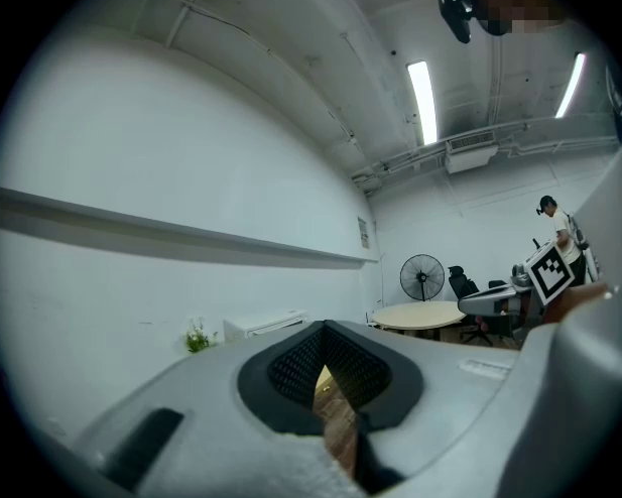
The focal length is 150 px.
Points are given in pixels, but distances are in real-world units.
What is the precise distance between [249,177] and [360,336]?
47.35 inches

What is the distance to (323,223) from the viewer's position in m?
1.644

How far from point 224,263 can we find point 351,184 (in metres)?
2.446

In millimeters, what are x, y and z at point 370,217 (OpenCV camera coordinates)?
(1255, -677, 3045)

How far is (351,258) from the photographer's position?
217.8 cm

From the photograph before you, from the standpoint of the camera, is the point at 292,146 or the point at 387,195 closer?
the point at 292,146

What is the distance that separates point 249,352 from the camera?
0.218 ft

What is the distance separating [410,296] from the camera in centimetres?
220.8

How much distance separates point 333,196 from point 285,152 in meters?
0.840

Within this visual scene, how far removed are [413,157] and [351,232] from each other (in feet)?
6.205

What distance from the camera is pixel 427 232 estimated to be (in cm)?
238.5

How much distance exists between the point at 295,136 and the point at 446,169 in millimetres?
2934

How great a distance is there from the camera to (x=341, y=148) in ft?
6.674

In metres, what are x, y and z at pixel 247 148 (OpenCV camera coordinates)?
(-0.508, -0.788, 1.033)

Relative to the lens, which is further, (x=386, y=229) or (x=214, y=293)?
(x=386, y=229)

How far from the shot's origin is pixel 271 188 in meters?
1.175

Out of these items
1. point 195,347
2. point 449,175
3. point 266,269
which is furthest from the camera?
point 449,175

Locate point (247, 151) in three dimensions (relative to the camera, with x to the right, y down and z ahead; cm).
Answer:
(-50.2, -75.7, 103.0)

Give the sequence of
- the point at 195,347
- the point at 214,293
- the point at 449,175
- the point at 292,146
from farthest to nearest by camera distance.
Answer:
the point at 449,175 → the point at 292,146 → the point at 214,293 → the point at 195,347

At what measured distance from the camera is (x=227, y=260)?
970 millimetres

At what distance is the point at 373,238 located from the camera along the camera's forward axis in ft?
9.463

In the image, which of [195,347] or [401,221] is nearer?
[195,347]

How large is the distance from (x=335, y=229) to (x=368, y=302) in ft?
4.946
